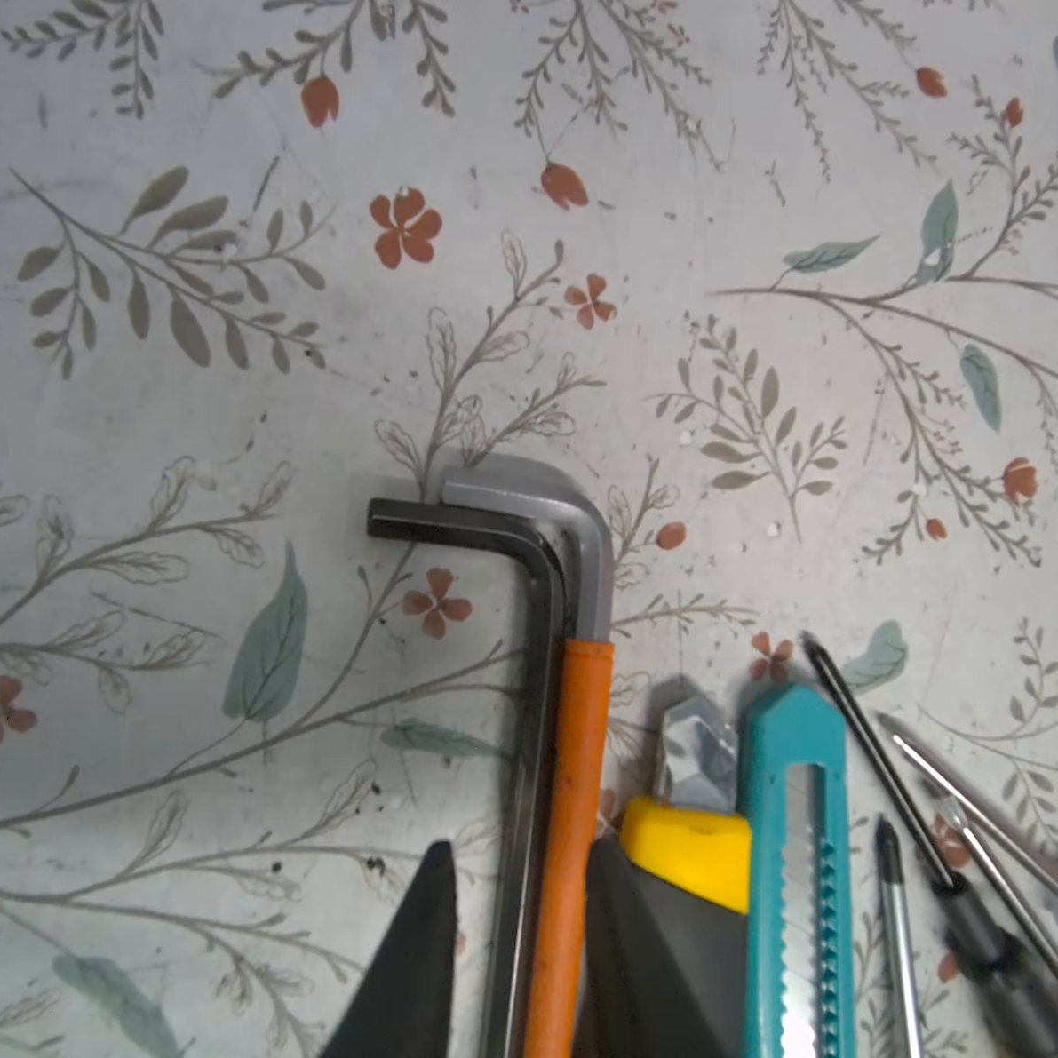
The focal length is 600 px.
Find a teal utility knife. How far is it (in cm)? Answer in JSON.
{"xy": [799, 1030], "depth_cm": 14.6}
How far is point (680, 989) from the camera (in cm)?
6.6
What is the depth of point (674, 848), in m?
0.13
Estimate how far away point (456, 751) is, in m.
0.13
